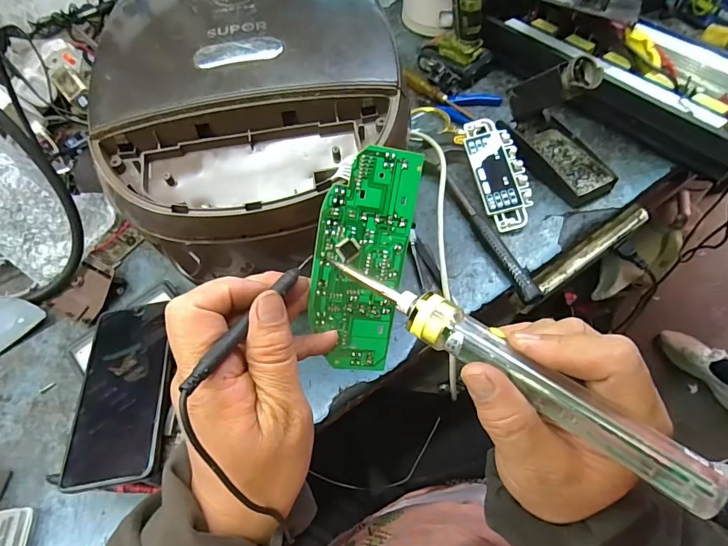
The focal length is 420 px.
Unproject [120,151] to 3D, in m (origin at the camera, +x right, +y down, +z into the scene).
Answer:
(-0.178, -0.089, 0.306)

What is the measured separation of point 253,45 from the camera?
0.309m

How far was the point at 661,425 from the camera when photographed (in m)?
0.194

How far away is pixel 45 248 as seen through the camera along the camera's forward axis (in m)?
0.490

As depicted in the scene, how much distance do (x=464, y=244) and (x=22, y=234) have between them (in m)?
0.516

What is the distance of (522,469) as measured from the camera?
201 mm

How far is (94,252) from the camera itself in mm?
522

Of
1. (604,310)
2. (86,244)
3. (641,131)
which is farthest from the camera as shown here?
(604,310)

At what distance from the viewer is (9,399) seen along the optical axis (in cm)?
44.0

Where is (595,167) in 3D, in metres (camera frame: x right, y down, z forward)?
(0.304, -0.139, 0.552)

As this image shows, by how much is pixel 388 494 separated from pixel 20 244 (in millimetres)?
524

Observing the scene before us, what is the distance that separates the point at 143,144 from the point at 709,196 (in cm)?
156.7

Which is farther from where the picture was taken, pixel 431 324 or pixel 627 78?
pixel 627 78

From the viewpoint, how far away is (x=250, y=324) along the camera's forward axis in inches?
8.31

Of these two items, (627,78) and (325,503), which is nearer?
(325,503)

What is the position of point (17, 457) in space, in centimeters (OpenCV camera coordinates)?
(-33.4, 17.7, 40.7)

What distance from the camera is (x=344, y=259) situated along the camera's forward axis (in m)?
0.284

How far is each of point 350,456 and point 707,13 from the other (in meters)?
0.912

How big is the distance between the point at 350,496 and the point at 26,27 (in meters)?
0.885

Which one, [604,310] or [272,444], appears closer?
[272,444]

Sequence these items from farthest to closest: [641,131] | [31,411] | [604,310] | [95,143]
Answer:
[604,310], [641,131], [31,411], [95,143]

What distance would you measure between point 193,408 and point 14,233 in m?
0.440

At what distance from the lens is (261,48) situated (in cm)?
30.8
